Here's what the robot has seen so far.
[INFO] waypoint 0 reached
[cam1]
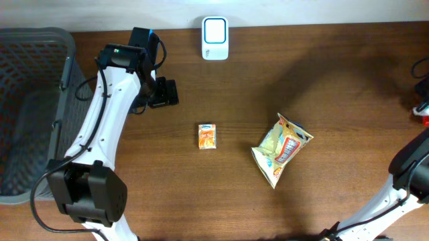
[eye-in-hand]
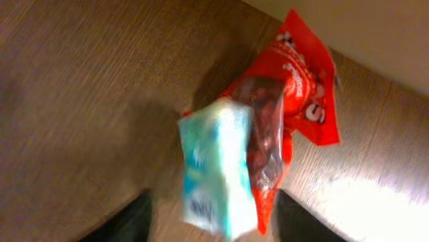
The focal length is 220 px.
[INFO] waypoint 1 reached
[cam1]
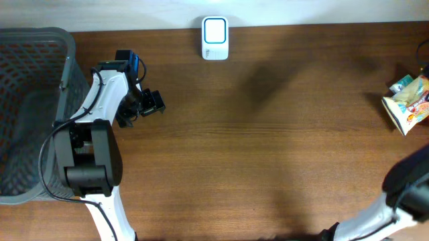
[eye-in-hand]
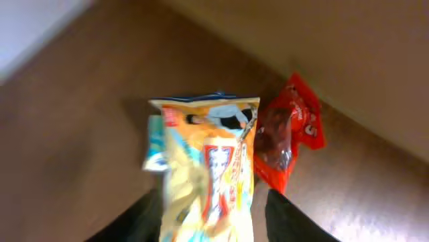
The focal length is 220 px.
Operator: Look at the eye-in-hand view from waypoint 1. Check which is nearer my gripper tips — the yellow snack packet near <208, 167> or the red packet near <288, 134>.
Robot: The yellow snack packet is nearer.
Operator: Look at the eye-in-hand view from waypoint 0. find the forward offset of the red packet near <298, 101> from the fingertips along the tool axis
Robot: Estimated 8.6 cm.
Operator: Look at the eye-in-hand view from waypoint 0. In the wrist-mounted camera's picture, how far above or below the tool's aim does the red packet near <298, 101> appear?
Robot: That's 1.5 cm up, gripper frame.
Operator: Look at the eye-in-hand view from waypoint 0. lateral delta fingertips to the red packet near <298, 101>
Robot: About 6.6 cm to the right, I think.
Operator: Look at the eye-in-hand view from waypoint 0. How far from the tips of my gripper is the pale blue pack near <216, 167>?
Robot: The gap is 4.1 cm.
